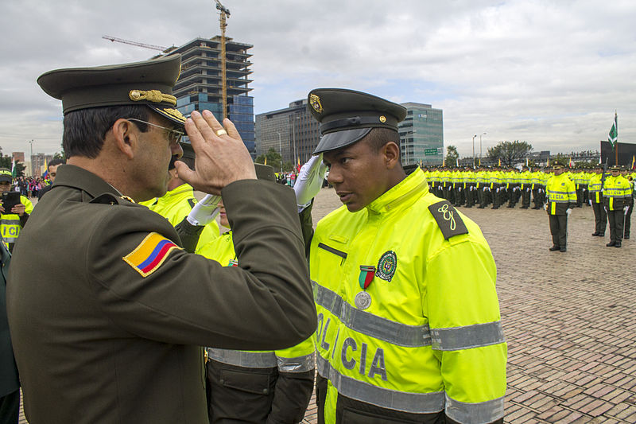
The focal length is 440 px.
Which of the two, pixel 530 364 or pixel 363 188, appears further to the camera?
pixel 530 364

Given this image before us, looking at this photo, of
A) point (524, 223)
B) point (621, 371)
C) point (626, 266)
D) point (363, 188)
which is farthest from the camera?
point (524, 223)

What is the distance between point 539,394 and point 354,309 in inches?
123

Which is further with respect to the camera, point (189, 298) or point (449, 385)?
point (449, 385)

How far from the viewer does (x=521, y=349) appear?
5207 millimetres

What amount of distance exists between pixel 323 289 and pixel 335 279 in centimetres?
12

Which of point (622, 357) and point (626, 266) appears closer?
point (622, 357)

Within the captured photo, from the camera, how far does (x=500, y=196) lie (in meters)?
23.2

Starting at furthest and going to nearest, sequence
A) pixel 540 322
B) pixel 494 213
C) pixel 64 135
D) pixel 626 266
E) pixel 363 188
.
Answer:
pixel 494 213
pixel 626 266
pixel 540 322
pixel 363 188
pixel 64 135

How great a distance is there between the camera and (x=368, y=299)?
6.76 feet

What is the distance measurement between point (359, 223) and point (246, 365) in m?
1.13

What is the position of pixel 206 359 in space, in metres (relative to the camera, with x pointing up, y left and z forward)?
(-0.96, 0.73, 2.87)

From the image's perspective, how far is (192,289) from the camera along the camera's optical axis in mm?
1066

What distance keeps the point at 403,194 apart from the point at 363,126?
42 cm

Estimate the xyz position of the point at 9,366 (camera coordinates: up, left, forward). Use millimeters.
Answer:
(-929, 1860, 2639)

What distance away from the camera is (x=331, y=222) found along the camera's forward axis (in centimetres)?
266

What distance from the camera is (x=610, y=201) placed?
473 inches

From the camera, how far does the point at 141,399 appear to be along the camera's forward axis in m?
1.18

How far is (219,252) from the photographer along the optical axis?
3.01 metres

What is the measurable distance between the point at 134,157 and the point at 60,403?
73cm

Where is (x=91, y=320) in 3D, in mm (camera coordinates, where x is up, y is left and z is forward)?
(-269, 563, 1091)

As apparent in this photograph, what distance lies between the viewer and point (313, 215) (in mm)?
18062

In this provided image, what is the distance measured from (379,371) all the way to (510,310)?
5352mm
